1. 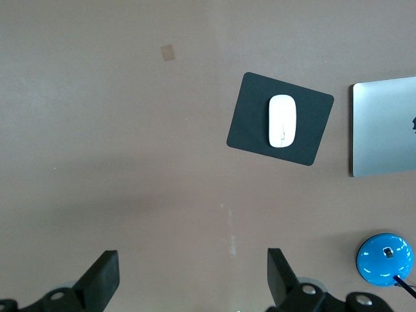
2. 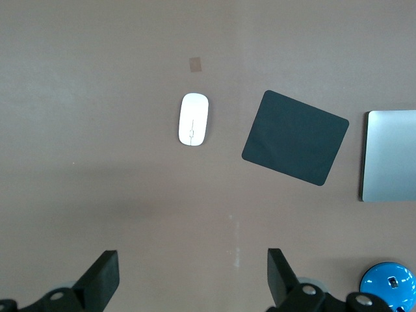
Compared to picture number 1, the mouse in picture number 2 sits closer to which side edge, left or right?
left

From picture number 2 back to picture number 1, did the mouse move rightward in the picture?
yes

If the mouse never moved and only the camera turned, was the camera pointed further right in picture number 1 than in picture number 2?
no

